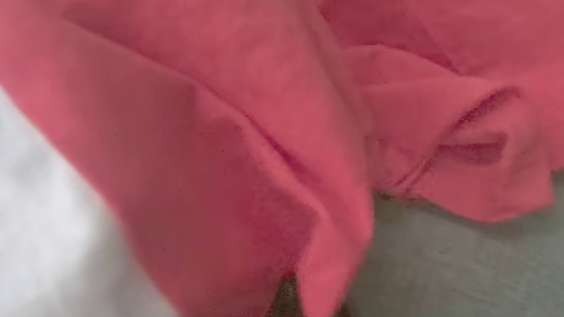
In camera coordinates, pixel (x=123, y=0) has a depth of 88 millimeters.
Pixel (x=520, y=66) and pixel (x=249, y=74) differ in depth, and the closer of them is pixel (x=249, y=74).
Relative to the camera, pixel (x=295, y=38) is deeper than pixel (x=68, y=184) by 24 millimeters.
Of pixel (x=151, y=248) and pixel (x=435, y=285), the one nearer the lens is pixel (x=151, y=248).
